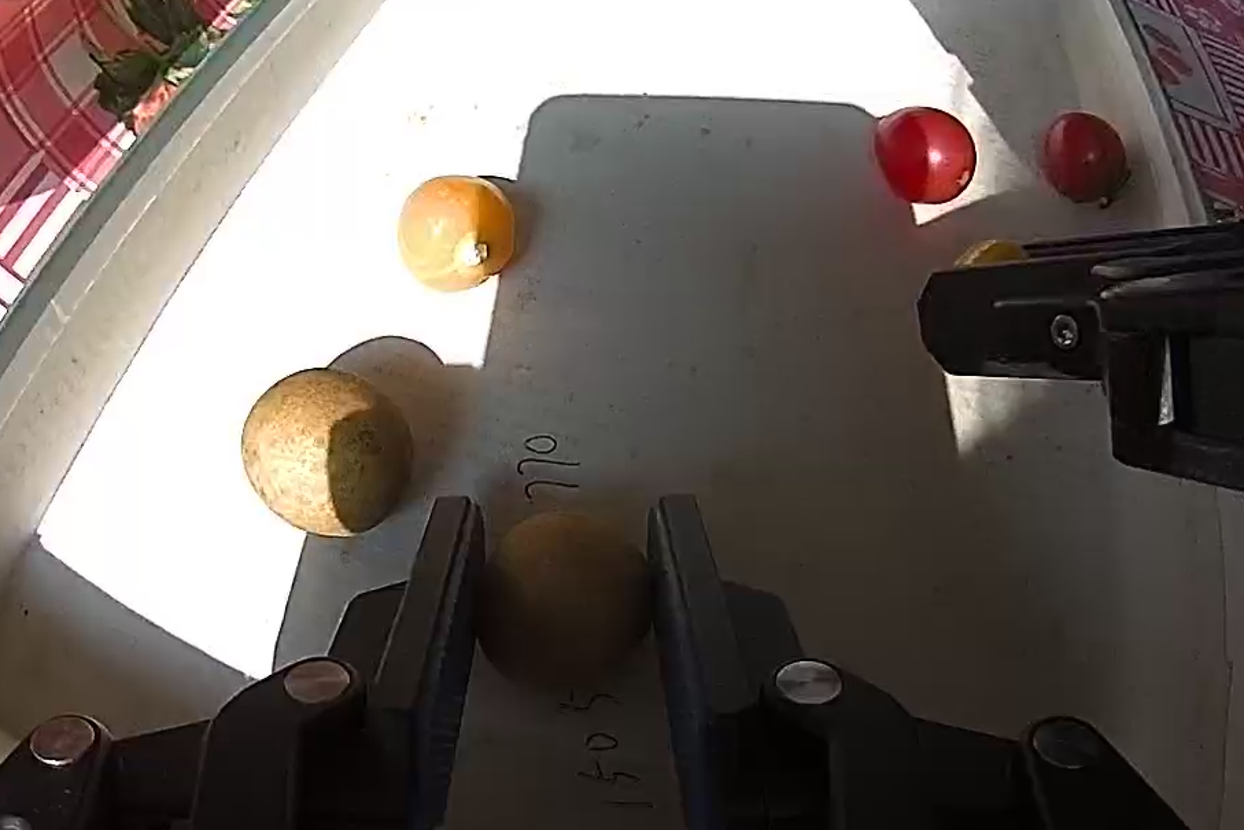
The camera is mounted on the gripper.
Operator: Which half of the frame is the worse place to drop a tool that must not touch the speckled brown fruit at (x=327, y=452), right or left?
Robot: left
Operator: If the image were rotated by two quarter turns, would the speckled brown fruit at (x=327, y=452) sit on the right or left?
Robot: right
